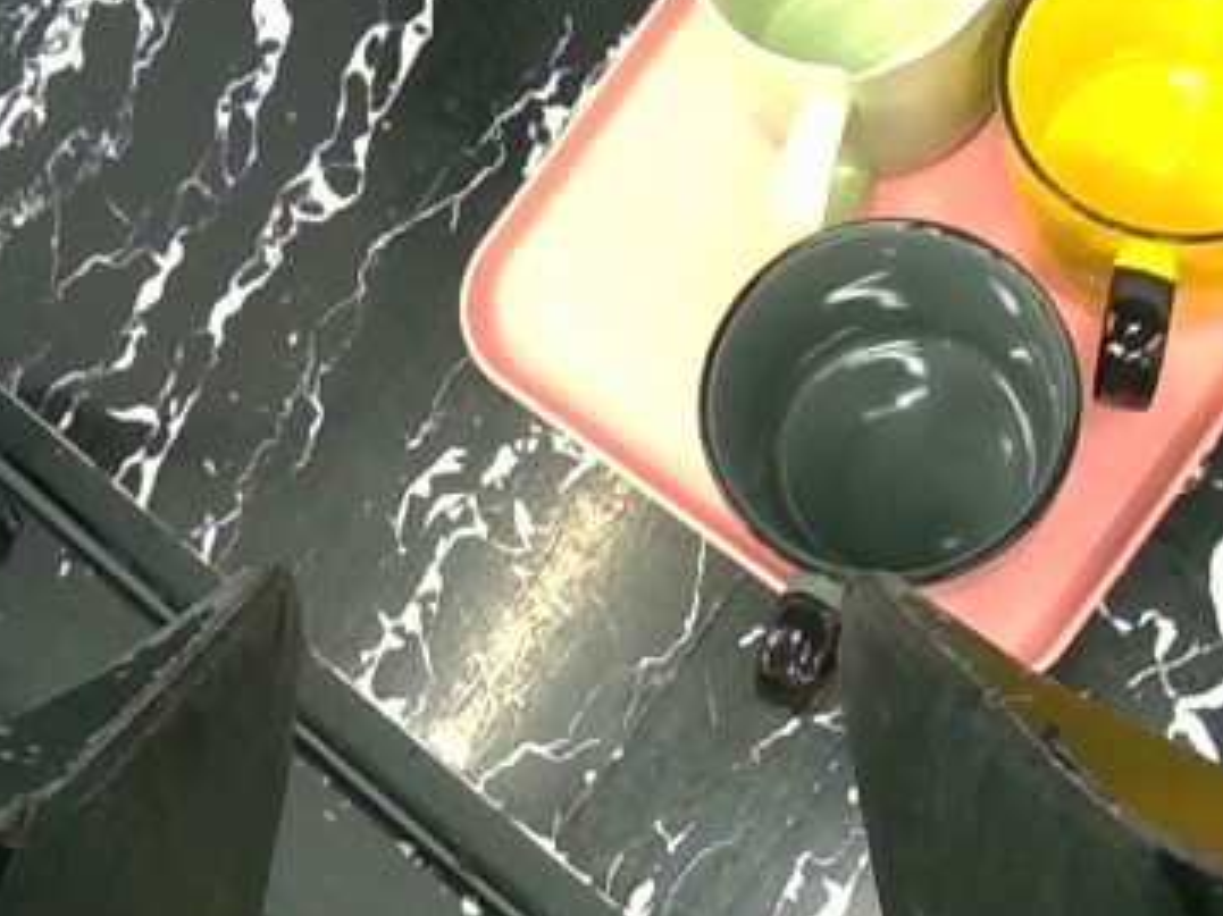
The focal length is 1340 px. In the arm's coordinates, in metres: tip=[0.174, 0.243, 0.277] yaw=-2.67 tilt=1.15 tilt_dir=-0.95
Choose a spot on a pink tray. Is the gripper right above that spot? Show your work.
Pink tray: at (625, 243)
Going straight down, the gripper lands at: (861, 703)
Error right in the image ~ -0.067 m
Error up in the image ~ 0.150 m
Image right, in the arm's axes = (cos(yaw), sin(yaw)) = (cos(-2.67), sin(-2.67)) = (-0.891, -0.454)
Image up, in the arm's axes = (-sin(yaw), cos(yaw)) = (0.454, -0.891)
Move = error right * image right + error up * image up = -0.067 * (-0.891, -0.454) + 0.150 * (0.454, -0.891) = (0.128, -0.103) m
Goal = tip + move = (0.174, 0.243) + (0.128, -0.103) = (0.302, 0.140) m
Length of the move = sqrt(0.128**2 + (-0.103)**2) = 0.164 m
Lined up (within 0.02 m)? 0.164 >= 0.02, so no
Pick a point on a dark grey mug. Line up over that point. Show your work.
Dark grey mug: at (890, 396)
Going straight down, the gripper lands at: (861, 703)
Error right in the image ~ 0.016 m
Error up in the image ~ 0.086 m
Image right, in the arm's axes = (cos(yaw), sin(yaw)) = (cos(-2.67), sin(-2.67)) = (-0.891, -0.454)
Image up, in the arm's axes = (-sin(yaw), cos(yaw)) = (0.454, -0.891)
Move = error right * image right + error up * image up = 0.016 * (-0.891, -0.454) + 0.086 * (0.454, -0.891) = (0.025, -0.084) m
Goal = tip + move = (0.174, 0.243) + (0.025, -0.084) = (0.199, 0.159) m
Length of the move = sqrt(0.025**2 + (-0.084)**2) = 0.088 m
Lined up to begin with (within 0.02 m)? 0.088 >= 0.02, so no
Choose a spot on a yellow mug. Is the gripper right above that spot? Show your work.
Yellow mug: at (1200, 62)
Going straight down, the gripper lands at: (861, 703)
Error right in the image ~ 0.108 m
Error up in the image ~ 0.172 m
Image right, in the arm's axes = (cos(yaw), sin(yaw)) = (cos(-2.67), sin(-2.67)) = (-0.891, -0.454)
Image up, in the arm's axes = (-sin(yaw), cos(yaw)) = (0.454, -0.891)
Move = error right * image right + error up * image up = 0.108 * (-0.891, -0.454) + 0.172 * (0.454, -0.891) = (-0.018, -0.202) m
Goal = tip + move = (0.174, 0.243) + (-0.018, -0.202) = (0.156, 0.041) m
Length of the move = sqrt((-0.018)**2 + (-0.202)**2) = 0.203 m
Lined up (within 0.02 m)? 0.203 >= 0.02, so no
